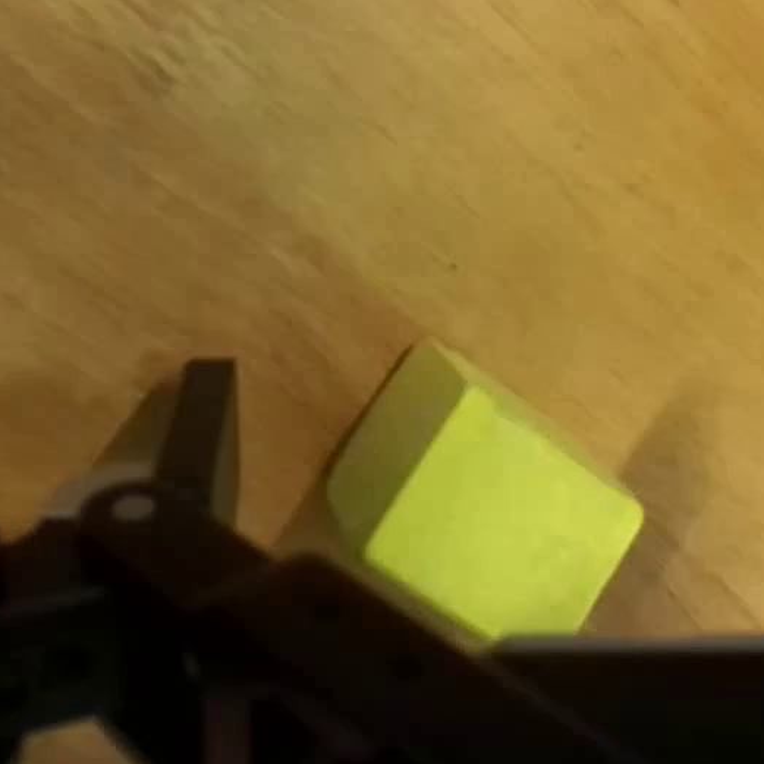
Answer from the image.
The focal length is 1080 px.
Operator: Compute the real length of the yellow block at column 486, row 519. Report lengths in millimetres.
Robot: 46 mm.
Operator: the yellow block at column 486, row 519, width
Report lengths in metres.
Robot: 0.031 m.
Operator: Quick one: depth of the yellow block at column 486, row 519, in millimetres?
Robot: 158 mm.
